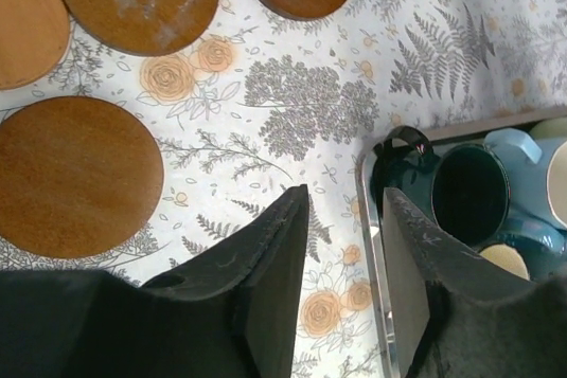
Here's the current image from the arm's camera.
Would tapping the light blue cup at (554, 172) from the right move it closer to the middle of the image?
yes
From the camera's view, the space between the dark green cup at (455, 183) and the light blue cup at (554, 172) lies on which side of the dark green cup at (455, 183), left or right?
right
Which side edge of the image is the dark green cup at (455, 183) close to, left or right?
right
